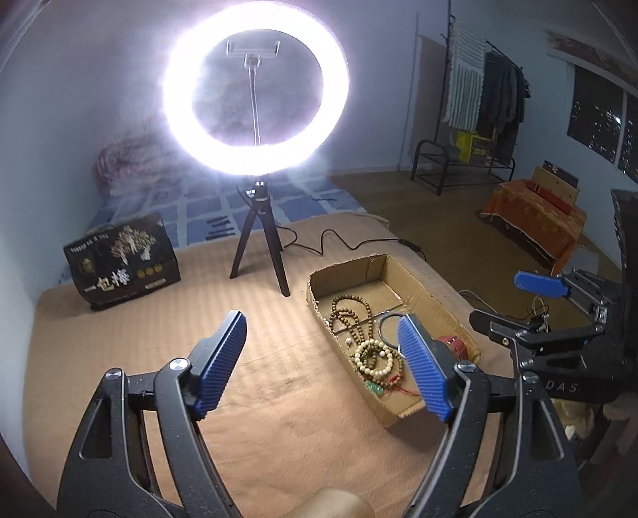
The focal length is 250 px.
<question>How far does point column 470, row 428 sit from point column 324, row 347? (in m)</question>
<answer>about 0.324 meters</answer>
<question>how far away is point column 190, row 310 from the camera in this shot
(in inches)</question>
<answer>about 15.3 inches</answer>
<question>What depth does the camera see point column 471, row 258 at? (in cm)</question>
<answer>about 108.5 centimeters</answer>
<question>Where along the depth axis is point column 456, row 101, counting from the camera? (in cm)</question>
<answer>about 139.2 centimeters</answer>
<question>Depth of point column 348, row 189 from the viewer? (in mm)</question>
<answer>about 1679 millimeters</answer>
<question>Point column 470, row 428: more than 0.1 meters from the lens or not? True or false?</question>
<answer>false</answer>
